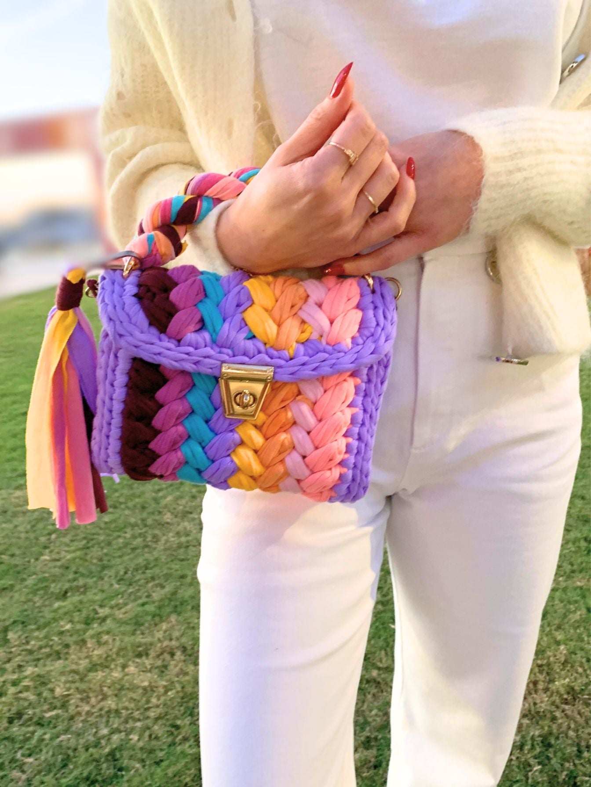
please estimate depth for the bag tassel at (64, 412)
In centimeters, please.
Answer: Approximately 71 cm.
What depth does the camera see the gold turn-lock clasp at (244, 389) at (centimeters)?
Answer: Estimated at 68 cm.
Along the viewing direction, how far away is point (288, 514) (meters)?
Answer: It's about 0.76 m away.
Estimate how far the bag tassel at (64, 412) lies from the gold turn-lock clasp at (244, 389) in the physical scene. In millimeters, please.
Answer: They're about 141 mm apart.
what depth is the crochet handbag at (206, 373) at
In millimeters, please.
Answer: 681 mm from the camera.
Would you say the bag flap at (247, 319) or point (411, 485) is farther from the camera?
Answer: The farther one is point (411, 485).
